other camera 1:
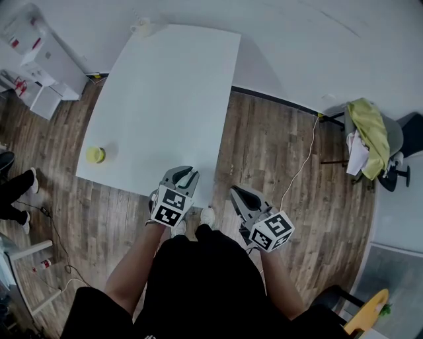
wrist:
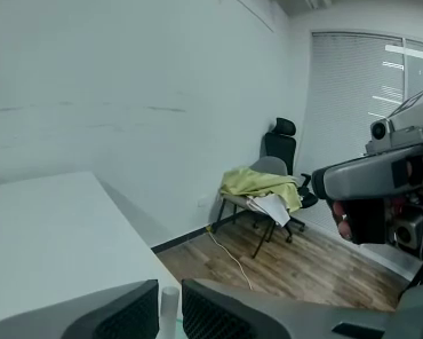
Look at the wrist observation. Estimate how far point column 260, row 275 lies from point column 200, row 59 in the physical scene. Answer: 1.59 metres
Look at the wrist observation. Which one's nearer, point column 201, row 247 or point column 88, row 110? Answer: point column 88, row 110
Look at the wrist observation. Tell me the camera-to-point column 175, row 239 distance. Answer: 1.29 metres
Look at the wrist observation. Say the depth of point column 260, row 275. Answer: 1.20 metres
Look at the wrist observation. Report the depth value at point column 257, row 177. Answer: 1.48 metres
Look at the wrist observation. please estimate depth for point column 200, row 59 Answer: 1.08 metres
